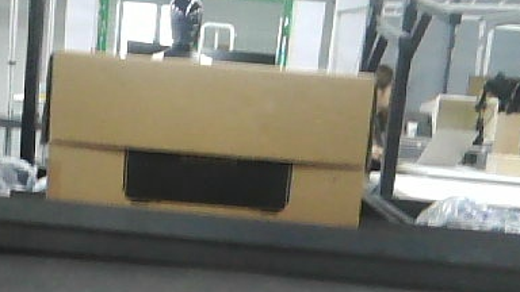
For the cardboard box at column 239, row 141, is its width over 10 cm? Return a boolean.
True
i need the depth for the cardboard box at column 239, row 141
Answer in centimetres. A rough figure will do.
I'd estimate 95 cm.
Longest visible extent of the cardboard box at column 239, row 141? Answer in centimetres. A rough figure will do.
That's around 46 cm.
